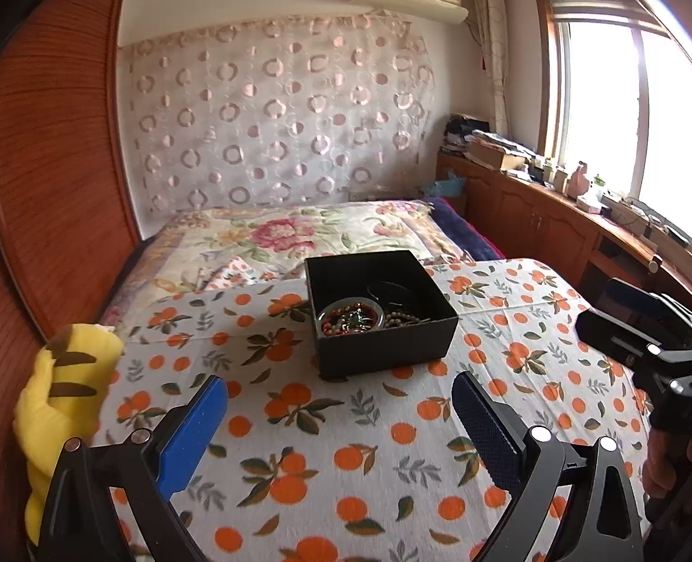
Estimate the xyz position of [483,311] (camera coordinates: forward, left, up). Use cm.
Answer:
(32.6, -17.5, -3.6)

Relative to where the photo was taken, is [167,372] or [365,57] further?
[365,57]

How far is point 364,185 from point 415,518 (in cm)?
219.0

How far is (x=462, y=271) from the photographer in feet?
1.31

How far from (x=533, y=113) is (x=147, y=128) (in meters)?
2.77

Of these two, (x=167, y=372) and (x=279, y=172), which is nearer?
(x=167, y=372)

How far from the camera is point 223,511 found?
0.444 ft

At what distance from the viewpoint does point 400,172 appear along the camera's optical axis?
2091 mm

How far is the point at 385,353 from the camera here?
23.7 centimetres

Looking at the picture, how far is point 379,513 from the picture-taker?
144 mm

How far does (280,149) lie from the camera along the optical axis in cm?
183.0

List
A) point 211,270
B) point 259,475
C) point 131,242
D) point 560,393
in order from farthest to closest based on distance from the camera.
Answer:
point 131,242
point 211,270
point 560,393
point 259,475

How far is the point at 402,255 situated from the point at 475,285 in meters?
0.13

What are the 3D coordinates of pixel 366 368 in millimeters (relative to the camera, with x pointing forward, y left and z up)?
(245, -19, -79)

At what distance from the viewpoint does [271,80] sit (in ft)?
5.02

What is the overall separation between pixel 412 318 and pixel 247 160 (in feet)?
6.38

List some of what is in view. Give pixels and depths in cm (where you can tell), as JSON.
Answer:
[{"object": "floral bedspread", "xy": [296, 234], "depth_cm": 112.8}, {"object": "orange-print cloth", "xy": [323, 443], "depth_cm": 19.2}, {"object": "green bangle", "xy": [351, 317]}, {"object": "yellow striped plush toy", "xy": [63, 398]}, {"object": "black open box", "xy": [387, 343], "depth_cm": 23.0}, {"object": "wooden cabinet", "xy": [546, 224], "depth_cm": 119.9}]

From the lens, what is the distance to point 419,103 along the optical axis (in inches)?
71.17
